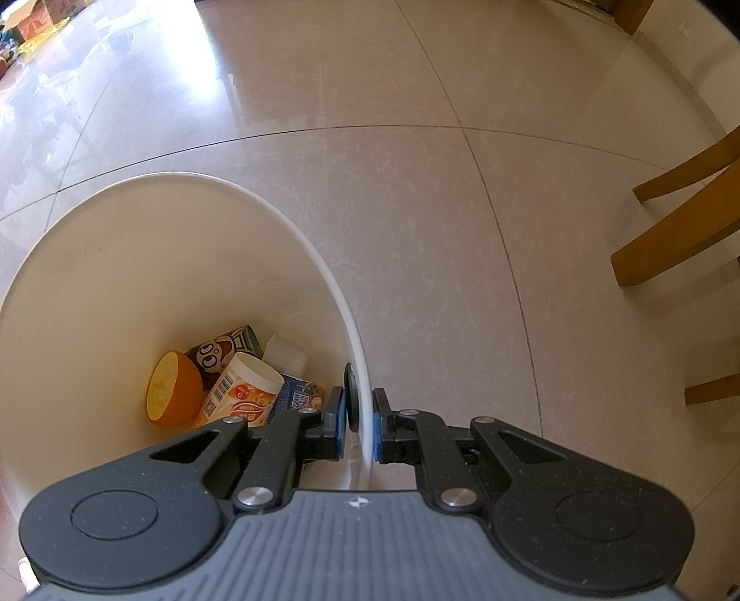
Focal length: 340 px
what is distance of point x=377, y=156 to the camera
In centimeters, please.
about 38.8 centimetres

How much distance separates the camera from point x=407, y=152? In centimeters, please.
about 39.4 centimetres

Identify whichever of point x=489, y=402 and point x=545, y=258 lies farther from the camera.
point x=545, y=258

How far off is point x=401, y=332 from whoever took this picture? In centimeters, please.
about 33.7 centimetres

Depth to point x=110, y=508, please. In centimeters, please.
about 4.2 centimetres

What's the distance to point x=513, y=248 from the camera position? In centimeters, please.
about 37.7 centimetres

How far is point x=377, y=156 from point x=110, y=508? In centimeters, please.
about 42.8 centimetres

